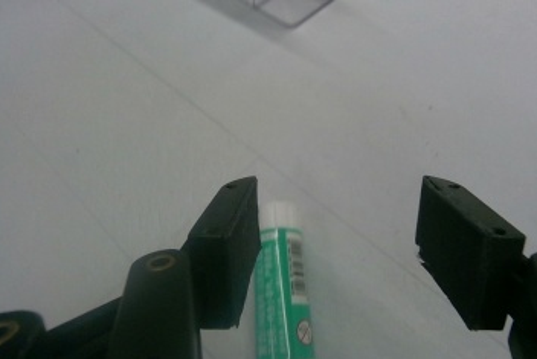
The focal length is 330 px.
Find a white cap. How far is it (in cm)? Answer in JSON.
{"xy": [279, 213], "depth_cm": 16.3}
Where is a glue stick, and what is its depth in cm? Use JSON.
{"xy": [284, 324], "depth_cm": 13.9}
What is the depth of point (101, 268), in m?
0.178
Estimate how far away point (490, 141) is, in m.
0.206
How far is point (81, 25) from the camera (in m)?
0.276
